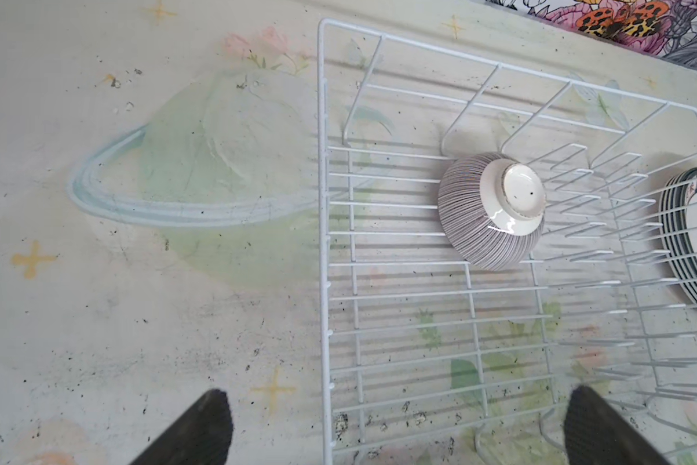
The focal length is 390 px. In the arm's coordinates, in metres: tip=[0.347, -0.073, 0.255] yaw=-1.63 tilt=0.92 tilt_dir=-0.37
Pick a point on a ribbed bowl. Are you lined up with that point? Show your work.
Ribbed bowl: pixel (490, 248)
Spot straight below the gripper: (279, 382)
Gap right in the image ≈ 0.165 m
Gap up in the image ≈ 0.100 m
Image right, in the arm's axes = (cos(yaw), sin(yaw)) = (cos(-1.63), sin(-1.63)) = (-0.059, -0.998)
Image up, in the arm's axes = (-sin(yaw), cos(yaw)) = (0.998, -0.059)
Move = gap right × image right + gap up × image up = 0.165 × (-0.059, -0.998) + 0.100 × (0.998, -0.059) = (0.090, -0.171) m
Goal = tip + move = (0.347, -0.073) + (0.090, -0.171) = (0.437, -0.244) m
Distance to move = √(0.090² + (-0.171)²) = 0.193 m
Lined up (within 0.02 m)? 0.193 ≥ 0.02, so no
